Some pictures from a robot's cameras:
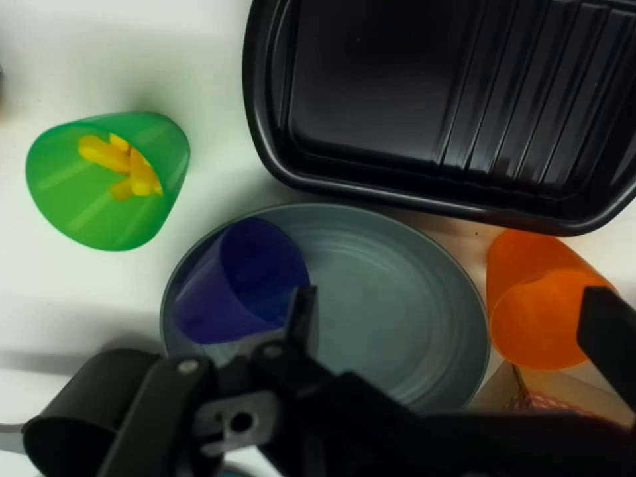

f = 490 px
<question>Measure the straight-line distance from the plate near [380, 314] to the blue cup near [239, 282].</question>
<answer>0.131 m</answer>
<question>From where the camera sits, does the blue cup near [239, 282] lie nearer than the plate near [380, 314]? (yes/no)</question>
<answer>yes</answer>
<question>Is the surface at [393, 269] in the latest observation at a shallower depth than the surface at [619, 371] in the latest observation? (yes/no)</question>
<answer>no</answer>
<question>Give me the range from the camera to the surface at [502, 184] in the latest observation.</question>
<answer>0.327 m</answer>
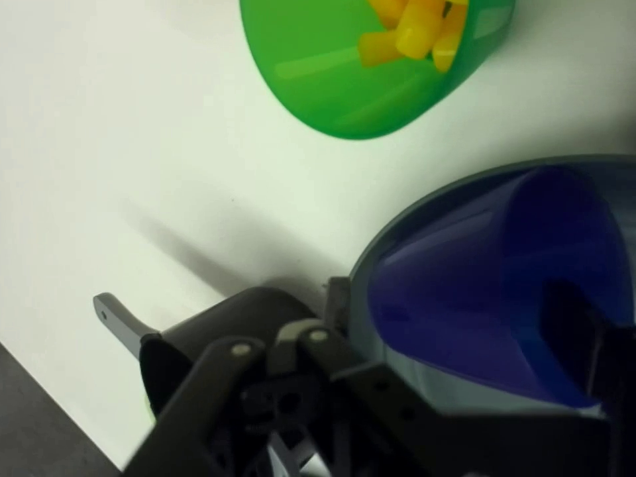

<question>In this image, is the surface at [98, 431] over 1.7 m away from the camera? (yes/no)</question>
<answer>no</answer>
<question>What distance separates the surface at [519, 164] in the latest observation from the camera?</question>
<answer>0.161 m</answer>
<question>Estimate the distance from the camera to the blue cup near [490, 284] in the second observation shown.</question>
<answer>0.137 m</answer>
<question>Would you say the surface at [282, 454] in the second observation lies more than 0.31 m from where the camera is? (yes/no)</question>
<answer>no</answer>
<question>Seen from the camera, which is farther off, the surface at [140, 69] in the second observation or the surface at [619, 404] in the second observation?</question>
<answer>the surface at [140, 69] in the second observation</answer>
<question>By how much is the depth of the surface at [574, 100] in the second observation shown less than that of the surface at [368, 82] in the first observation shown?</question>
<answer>0.128 m</answer>
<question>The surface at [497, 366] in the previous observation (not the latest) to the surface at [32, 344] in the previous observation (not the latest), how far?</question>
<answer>0.413 m</answer>
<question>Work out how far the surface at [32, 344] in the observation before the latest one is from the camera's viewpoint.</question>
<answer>0.457 m</answer>
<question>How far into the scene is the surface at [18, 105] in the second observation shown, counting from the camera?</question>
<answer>0.457 m</answer>
